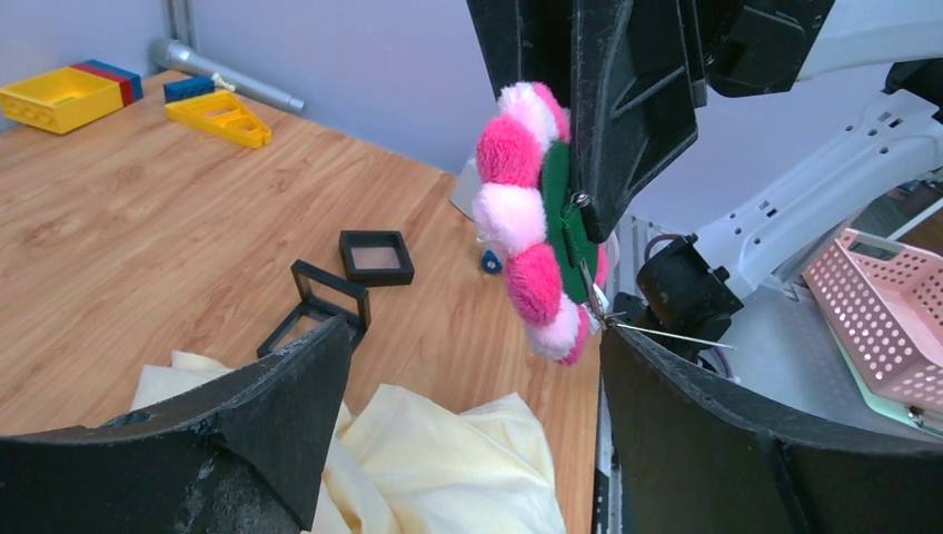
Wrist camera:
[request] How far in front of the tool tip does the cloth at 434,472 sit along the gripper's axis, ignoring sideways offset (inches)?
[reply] About 0.6 inches
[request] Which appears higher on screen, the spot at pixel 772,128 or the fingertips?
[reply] The spot at pixel 772,128
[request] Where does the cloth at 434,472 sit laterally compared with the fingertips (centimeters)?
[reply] Left by 2.9 centimeters
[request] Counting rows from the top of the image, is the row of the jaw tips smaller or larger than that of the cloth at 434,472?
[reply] Smaller
